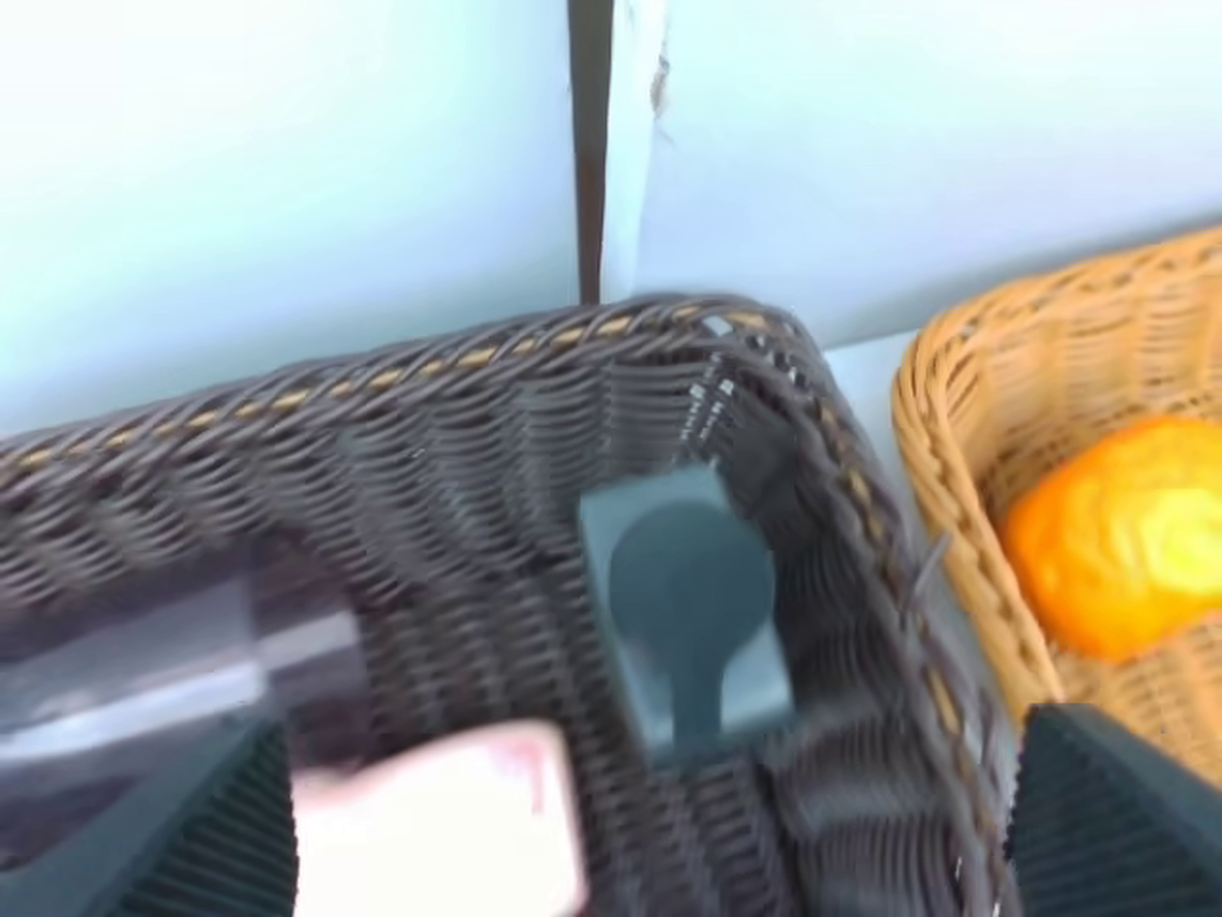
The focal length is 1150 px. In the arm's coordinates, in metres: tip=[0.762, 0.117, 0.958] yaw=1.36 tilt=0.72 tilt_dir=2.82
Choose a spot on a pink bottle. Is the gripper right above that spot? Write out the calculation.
Pink bottle: at (451, 820)
Spot straight below the gripper: (566, 804)
Gap right in the picture ~ -0.029 m
Gap up in the picture ~ -0.004 m
Picture right, in the arm's axes = (cos(yaw), sin(yaw)) = (cos(1.36), sin(1.36)) = (0.209, 0.978)
Picture up, in the arm's axes = (-sin(yaw), cos(yaw)) = (-0.978, 0.209)
Move = gap right * picture right + gap up * picture up = -0.029 * (0.209, 0.978) + (-0.004) * (-0.978, 0.209) = (-0.002, -0.029) m
Target = tip + move = (0.762, 0.117) + (-0.002, -0.029) = (0.760, 0.088) m
Length of the move = sqrt((-0.002)**2 + (-0.029)**2) = 0.029 m
Lined up (within 0.02 m)? 0.029 >= 0.02, so no
